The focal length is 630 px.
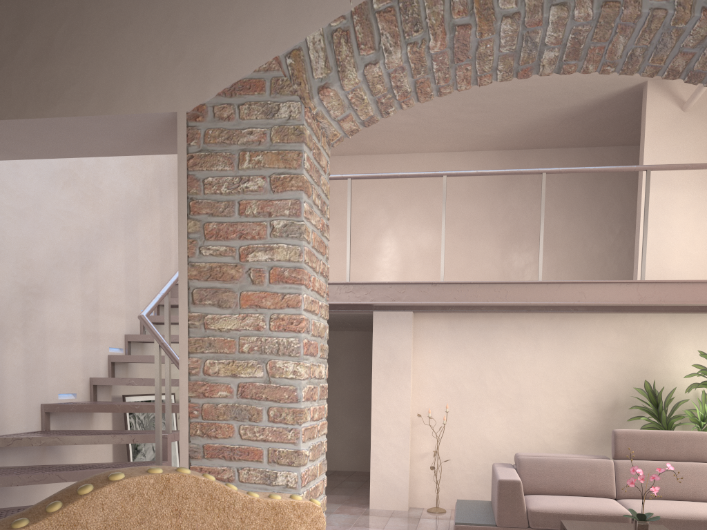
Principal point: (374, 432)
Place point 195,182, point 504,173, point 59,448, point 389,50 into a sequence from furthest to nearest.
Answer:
point 504,173 → point 59,448 → point 195,182 → point 389,50

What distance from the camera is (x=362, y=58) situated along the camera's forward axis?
2045 millimetres

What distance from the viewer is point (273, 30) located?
6.79 feet

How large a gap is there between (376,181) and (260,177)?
653 centimetres

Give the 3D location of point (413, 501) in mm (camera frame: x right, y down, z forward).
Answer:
(413, 730, 6595)

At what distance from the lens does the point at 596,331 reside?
6190 millimetres

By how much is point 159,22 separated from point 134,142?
0.45 m

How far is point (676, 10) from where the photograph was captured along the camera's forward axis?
1.89 m

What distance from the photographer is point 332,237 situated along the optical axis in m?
8.32

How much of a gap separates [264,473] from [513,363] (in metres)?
4.58

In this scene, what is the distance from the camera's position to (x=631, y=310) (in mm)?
6110

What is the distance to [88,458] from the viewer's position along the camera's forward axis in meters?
4.85

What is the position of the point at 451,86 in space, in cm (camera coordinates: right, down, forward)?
(29, -129, 233)

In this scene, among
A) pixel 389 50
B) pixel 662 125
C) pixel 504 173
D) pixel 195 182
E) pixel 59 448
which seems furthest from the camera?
pixel 662 125

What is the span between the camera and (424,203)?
26.6ft

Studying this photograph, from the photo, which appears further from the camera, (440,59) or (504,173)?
(504,173)

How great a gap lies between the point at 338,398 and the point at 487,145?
3.85 m

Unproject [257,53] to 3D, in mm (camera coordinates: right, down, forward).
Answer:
(-389, -1262, 2084)

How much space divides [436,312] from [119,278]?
9.78 feet

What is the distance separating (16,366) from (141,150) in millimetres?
2186

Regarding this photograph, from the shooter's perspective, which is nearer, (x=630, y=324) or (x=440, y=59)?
(x=440, y=59)

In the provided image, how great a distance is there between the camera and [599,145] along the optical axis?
25.3 feet

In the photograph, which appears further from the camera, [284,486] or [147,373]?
[147,373]
